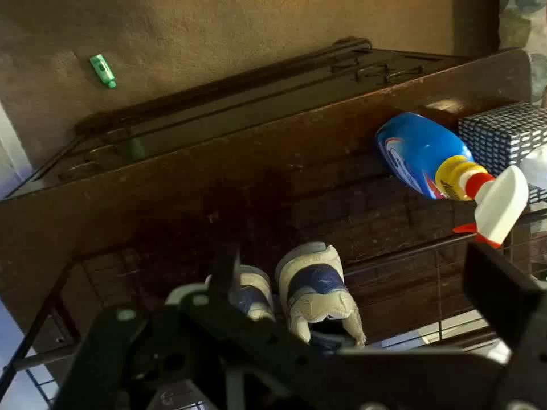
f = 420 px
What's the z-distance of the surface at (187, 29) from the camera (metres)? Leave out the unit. 1.154
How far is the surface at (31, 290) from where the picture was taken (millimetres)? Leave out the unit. 662
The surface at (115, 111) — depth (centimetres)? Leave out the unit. 120.6
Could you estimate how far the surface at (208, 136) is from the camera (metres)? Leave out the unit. 0.626
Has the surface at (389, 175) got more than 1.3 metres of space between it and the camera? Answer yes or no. no
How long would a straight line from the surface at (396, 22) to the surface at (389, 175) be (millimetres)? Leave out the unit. 760
